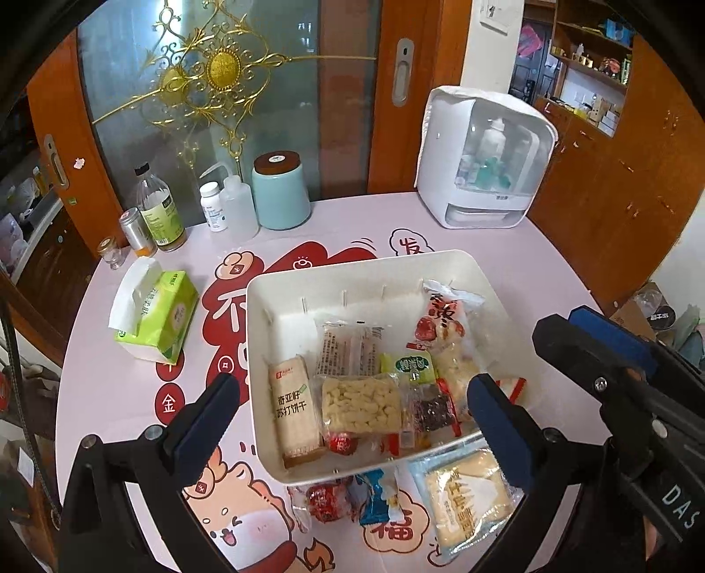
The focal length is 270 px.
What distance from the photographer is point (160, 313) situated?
0.309 metres

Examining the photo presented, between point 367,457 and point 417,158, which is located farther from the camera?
point 417,158

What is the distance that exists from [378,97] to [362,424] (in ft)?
1.889

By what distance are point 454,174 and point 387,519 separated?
0.536 meters

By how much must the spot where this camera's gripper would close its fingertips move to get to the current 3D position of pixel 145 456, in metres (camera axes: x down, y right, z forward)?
(0.011, -0.059, -0.079)

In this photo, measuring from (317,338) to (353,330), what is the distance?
0.207 feet

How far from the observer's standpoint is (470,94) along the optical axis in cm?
32.4

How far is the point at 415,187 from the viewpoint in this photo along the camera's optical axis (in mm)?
644

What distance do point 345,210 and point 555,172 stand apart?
6.122 ft

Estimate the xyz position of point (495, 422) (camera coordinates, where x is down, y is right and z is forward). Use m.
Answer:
(0.045, 0.052, 0.080)

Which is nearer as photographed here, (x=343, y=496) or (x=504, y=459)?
(x=504, y=459)

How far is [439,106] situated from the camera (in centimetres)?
39.3

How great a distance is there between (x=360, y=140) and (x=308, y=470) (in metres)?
0.619

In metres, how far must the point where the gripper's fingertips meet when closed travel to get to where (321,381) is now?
0.177

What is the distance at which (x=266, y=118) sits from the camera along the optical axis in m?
0.435

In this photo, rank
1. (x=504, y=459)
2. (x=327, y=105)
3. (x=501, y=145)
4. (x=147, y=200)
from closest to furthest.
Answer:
(x=504, y=459)
(x=147, y=200)
(x=501, y=145)
(x=327, y=105)

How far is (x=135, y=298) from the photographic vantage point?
28.6 cm

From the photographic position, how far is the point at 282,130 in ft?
1.544

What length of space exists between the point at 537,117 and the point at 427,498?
65.1 centimetres

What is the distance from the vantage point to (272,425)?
273mm

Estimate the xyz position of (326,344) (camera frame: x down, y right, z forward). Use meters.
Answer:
(0.055, -0.029, 0.327)

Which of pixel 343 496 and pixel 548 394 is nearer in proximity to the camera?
pixel 343 496

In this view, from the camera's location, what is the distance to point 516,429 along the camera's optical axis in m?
0.067

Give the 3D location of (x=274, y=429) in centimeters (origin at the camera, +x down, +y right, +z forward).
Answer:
(14.9, -8.7, 27.7)

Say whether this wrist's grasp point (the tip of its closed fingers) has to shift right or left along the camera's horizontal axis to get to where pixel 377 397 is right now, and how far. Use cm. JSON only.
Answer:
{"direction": "right", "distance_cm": 2.8}

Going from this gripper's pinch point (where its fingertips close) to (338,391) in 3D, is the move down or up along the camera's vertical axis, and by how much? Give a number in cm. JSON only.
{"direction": "down", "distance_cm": 6.0}

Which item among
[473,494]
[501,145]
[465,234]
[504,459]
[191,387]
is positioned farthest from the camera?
[465,234]
